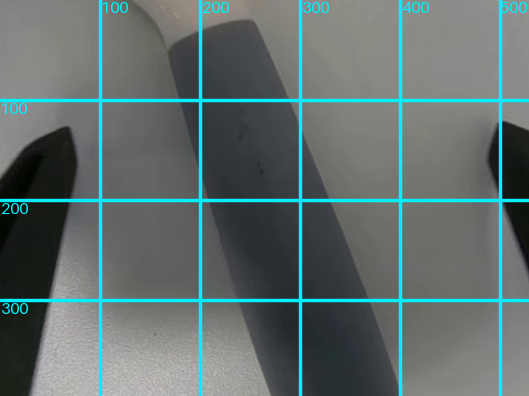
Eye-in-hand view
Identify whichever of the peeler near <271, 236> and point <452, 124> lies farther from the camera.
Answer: point <452, 124>
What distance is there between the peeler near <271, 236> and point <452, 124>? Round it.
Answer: 5 centimetres
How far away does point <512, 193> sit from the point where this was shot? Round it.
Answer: 11 centimetres
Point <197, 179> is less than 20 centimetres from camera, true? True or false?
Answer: true
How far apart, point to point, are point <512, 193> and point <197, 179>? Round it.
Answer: 6 centimetres
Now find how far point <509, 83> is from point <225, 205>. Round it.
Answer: 7 centimetres
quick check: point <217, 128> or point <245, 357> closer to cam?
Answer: point <217, 128>
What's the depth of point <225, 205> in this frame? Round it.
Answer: 11 centimetres
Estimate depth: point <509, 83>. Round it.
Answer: 13 centimetres
